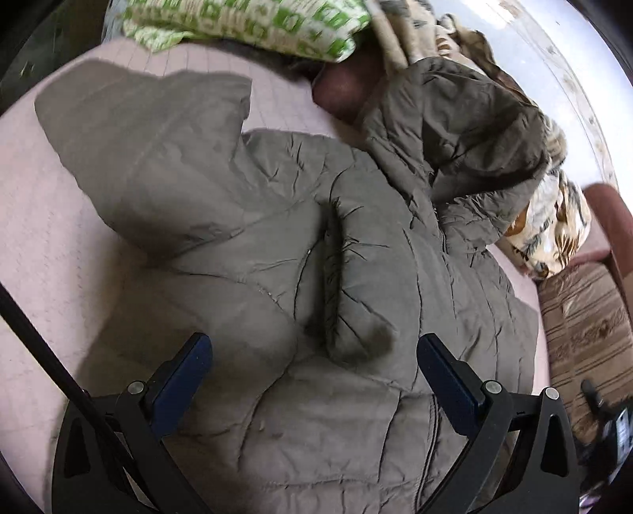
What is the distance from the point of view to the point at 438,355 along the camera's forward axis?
0.283ft

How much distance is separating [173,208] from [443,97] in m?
0.324

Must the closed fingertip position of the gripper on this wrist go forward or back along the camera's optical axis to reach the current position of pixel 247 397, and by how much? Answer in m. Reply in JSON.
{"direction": "back", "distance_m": 0.022}

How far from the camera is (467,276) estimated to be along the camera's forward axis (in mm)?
252

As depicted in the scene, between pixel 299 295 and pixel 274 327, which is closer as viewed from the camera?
pixel 274 327

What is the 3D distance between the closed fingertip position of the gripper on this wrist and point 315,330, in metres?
0.023

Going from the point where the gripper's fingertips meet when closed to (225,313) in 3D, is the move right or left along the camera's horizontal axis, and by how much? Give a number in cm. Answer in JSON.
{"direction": "left", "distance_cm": 4.8}

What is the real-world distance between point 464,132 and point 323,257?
0.275 meters

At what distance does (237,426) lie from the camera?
9.7cm

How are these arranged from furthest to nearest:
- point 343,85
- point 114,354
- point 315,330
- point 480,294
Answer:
point 343,85 > point 480,294 > point 315,330 > point 114,354

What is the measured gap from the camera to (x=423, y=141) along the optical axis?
0.987ft

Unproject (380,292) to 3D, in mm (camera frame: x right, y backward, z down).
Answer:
(40, -145, 17)

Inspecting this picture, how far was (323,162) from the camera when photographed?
24.1cm

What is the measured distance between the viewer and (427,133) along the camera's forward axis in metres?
0.284

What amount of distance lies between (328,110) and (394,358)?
16.18 inches

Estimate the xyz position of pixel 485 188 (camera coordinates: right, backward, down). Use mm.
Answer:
(263, -298, -116)

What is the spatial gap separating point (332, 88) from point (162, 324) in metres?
0.443

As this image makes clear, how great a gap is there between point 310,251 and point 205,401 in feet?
0.395

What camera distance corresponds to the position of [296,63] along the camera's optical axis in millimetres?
354

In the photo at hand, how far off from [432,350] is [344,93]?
429mm

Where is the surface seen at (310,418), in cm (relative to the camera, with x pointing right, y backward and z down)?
(-0.2, -11.2, 8.2)

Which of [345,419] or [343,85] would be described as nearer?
[345,419]

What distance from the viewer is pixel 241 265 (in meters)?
0.138

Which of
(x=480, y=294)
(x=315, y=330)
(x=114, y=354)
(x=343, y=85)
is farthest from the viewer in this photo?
(x=343, y=85)

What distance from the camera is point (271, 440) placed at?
95 mm

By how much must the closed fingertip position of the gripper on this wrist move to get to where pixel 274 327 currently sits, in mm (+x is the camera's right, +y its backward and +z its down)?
(-23, -5, 1)

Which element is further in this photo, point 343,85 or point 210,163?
point 343,85
